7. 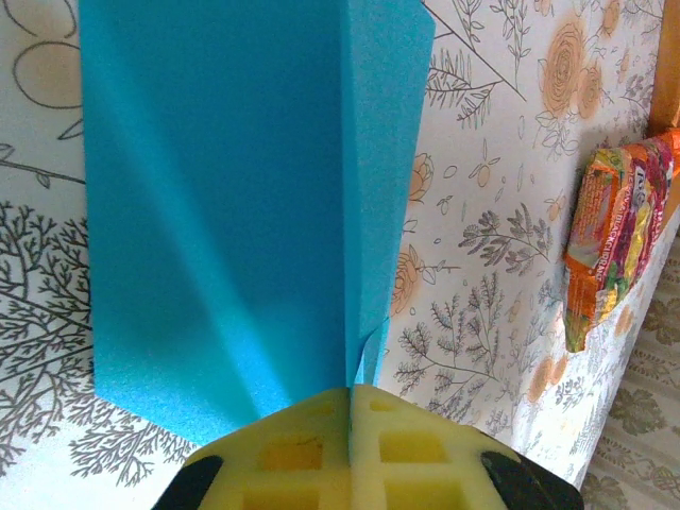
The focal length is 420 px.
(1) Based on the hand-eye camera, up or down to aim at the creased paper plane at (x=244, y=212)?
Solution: Up
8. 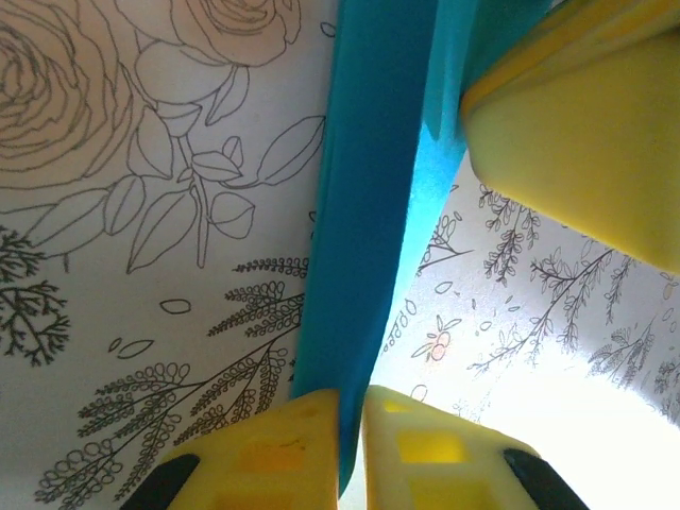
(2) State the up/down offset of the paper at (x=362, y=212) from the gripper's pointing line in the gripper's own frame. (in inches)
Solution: Up 1.6 in
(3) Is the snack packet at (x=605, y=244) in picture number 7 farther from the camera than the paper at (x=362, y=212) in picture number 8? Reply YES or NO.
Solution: YES
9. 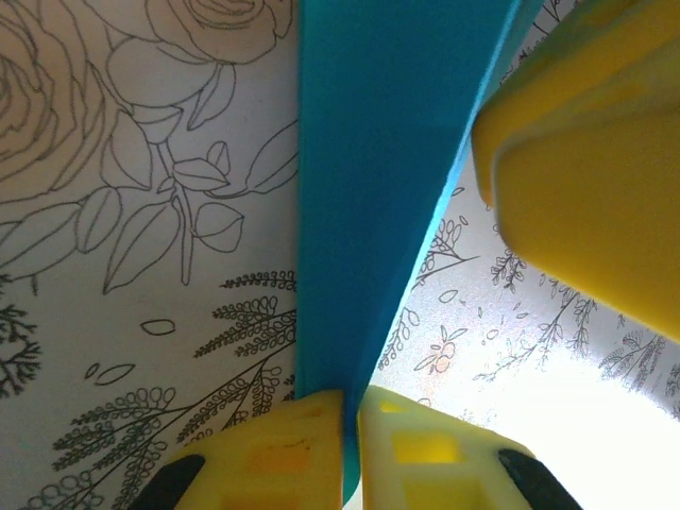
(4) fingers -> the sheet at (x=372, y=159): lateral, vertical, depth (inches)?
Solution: Right 0.1 in; up 2.1 in; forward 0.4 in
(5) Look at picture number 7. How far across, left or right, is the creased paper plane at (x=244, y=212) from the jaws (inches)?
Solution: Left 1.0 in
